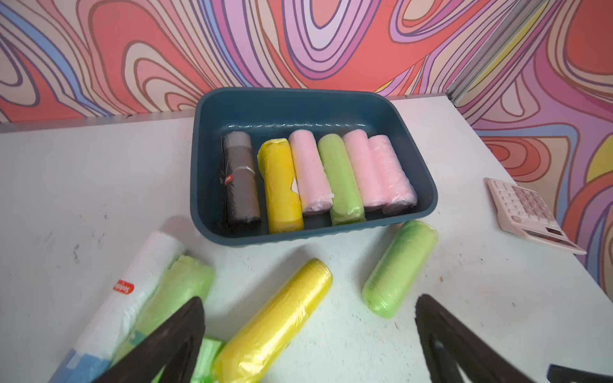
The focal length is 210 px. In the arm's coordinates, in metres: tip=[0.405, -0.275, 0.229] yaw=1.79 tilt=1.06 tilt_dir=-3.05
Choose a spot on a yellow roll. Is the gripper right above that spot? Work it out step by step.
Yellow roll: pixel (275, 318)
Going straight down, the gripper lands at: (273, 325)
Gap right in the picture ≈ 0.001 m
Gap up in the picture ≈ 0.007 m
Picture right, in the arm's axes = (cos(yaw), sin(yaw)) = (cos(1.79), sin(1.79)) = (-0.217, 0.976)
Picture up, in the arm's axes = (-sin(yaw), cos(yaw)) = (-0.976, -0.217)
Move = gap right · picture right + gap up · picture up = 0.001 · (-0.217, 0.976) + 0.007 · (-0.976, -0.217) = (-0.007, -0.001) m
Target = tip + move = (0.405, -0.275) + (-0.007, -0.001) = (0.398, -0.276) m
Length of the move = √((-0.007)² + (-0.001)²) = 0.007 m
Lined up (within 0.02 m)? 0.007 < 0.02, so yes
